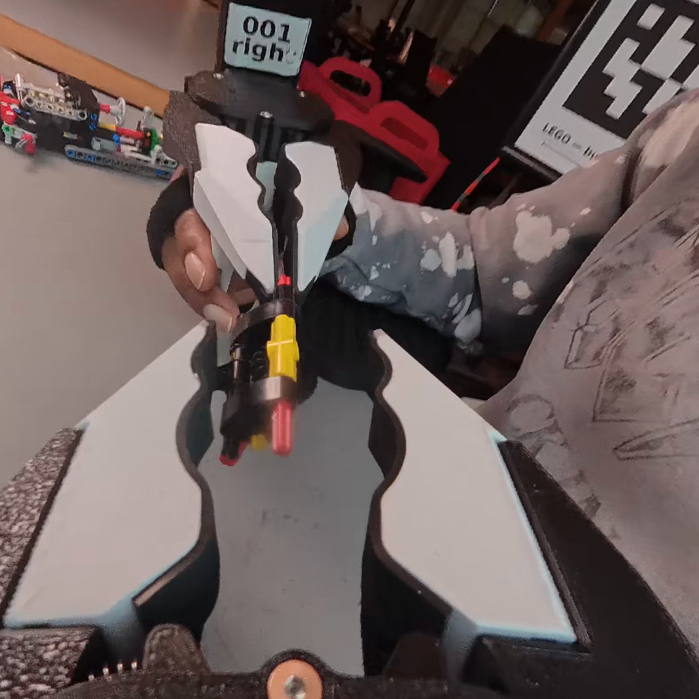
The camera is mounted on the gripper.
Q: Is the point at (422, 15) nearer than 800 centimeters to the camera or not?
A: Yes
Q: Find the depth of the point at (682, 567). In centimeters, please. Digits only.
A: 20.4
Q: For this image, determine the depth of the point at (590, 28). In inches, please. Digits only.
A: 28.4
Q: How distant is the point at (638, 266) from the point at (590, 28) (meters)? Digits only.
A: 0.593
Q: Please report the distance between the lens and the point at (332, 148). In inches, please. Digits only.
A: 9.1
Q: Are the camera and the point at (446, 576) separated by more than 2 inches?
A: Yes
